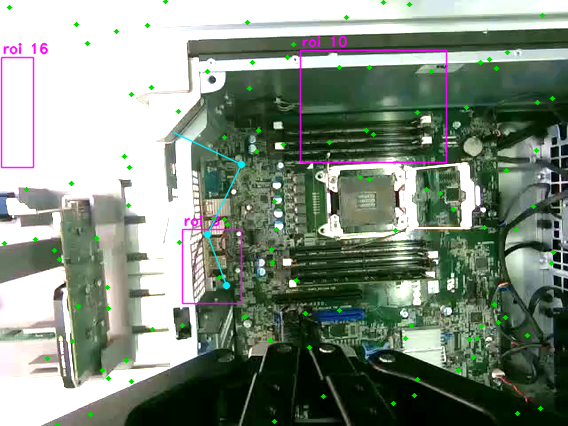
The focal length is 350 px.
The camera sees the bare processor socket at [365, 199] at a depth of 35.9 cm.
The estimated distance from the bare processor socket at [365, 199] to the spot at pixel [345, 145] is 5.9 cm.
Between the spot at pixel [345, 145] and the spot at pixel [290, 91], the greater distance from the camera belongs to the spot at pixel [345, 145].
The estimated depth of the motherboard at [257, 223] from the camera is 35.9 cm.
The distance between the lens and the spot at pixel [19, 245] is 30.3 cm.
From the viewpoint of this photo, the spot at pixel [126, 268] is 37.0 cm away.
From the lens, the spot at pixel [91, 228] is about 33.1 cm away.
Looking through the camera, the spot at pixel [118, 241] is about 36.9 cm away.
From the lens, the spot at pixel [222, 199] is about 32.7 cm away.
